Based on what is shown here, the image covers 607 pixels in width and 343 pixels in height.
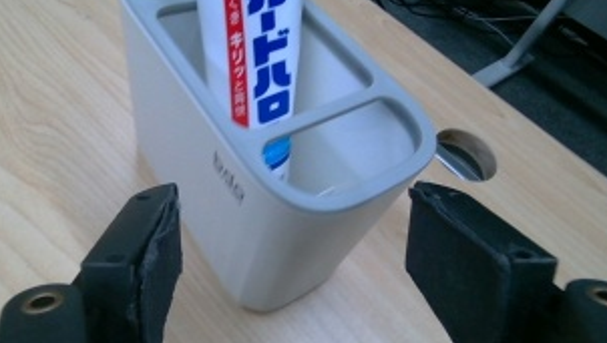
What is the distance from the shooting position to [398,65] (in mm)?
383

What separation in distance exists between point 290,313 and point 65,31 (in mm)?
258

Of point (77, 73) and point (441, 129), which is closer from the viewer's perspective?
point (77, 73)

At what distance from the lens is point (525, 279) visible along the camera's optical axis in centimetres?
7.0

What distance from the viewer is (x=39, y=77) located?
0.277 meters

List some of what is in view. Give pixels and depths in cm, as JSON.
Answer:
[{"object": "white toothpaste tube", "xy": [250, 25], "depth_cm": 17.4}, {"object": "grey plastic compartmented holder", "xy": [236, 191], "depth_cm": 15.7}]

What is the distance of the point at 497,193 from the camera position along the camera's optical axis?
324mm

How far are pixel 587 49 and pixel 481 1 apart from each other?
422 millimetres

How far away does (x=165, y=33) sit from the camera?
0.546 feet

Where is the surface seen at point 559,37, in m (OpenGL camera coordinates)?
(0.966, 0.511, -1.772)

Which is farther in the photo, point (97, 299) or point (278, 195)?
point (278, 195)

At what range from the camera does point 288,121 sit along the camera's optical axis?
15.6cm

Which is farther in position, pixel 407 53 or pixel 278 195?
pixel 407 53

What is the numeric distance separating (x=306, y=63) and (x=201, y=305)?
13.4 cm

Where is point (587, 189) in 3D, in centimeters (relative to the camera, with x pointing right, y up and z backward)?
(21.3, -1.4, -35.2)

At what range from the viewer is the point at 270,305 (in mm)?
219

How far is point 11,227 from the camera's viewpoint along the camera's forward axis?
21.6 cm

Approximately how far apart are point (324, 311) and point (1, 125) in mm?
222
